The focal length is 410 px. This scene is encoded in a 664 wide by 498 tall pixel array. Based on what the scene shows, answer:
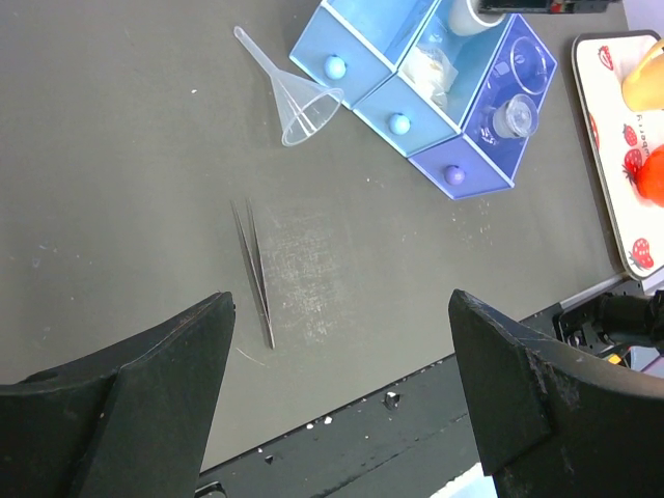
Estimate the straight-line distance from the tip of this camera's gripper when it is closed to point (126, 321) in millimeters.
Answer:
204

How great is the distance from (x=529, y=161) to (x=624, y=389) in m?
0.500

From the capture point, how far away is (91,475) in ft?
0.228

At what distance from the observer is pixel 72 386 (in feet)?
0.212

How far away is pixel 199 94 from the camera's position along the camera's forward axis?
320 millimetres

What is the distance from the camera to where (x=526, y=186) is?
1.620 feet

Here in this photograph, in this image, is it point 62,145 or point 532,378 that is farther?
point 62,145

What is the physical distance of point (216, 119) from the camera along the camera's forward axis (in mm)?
325

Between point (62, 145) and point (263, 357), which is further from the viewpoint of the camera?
point (263, 357)

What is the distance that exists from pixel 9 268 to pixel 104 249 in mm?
54

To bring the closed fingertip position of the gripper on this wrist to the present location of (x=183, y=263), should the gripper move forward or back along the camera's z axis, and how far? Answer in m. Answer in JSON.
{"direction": "forward", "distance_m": 0.155}

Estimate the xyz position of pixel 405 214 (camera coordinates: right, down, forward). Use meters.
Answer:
(0.068, -0.035, 0.405)

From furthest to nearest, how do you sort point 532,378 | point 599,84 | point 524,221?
point 599,84 → point 524,221 → point 532,378

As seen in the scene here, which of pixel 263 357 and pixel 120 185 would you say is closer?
pixel 120 185

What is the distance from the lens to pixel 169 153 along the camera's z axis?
30.6cm

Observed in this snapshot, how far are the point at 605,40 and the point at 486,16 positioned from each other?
359 mm

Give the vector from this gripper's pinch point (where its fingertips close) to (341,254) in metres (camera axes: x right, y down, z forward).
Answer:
(0.003, -0.015, 0.219)

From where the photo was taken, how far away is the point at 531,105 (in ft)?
1.214

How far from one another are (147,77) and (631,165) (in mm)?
660

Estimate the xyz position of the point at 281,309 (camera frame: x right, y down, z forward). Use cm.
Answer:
(-4.6, 5.0, 33.8)

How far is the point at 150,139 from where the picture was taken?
0.985ft

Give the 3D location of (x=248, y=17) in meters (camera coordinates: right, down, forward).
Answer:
(-0.076, -0.199, 0.344)

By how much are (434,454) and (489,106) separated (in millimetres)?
338

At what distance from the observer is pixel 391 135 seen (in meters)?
0.394

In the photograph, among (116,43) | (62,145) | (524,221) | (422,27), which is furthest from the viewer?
(524,221)

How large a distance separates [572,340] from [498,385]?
1.525ft

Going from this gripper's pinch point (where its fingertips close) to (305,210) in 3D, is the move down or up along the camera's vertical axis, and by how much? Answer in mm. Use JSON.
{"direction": "up", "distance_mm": 54}
